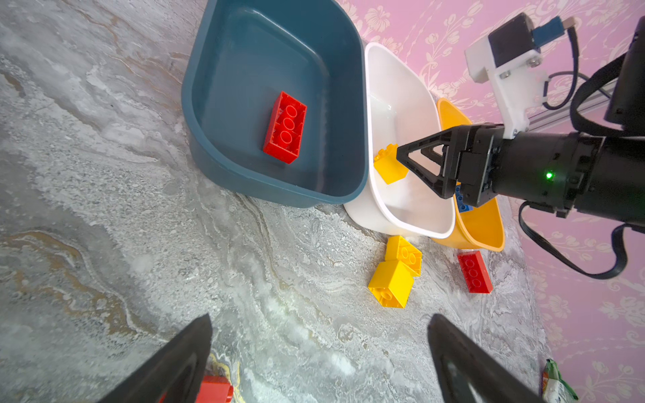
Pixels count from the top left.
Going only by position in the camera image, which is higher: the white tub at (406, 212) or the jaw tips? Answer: The white tub at (406, 212) is higher in the camera image.
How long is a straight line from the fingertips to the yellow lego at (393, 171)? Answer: 26.8 cm away.
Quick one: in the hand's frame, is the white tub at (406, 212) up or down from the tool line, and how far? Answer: Shift 8.7 cm down.
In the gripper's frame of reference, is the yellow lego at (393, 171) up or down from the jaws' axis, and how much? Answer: Shift 2.7 cm down.
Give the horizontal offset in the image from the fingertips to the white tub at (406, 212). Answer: Just about 13.7 cm right.
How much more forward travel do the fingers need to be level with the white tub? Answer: The white tub is 23.9 cm ahead.
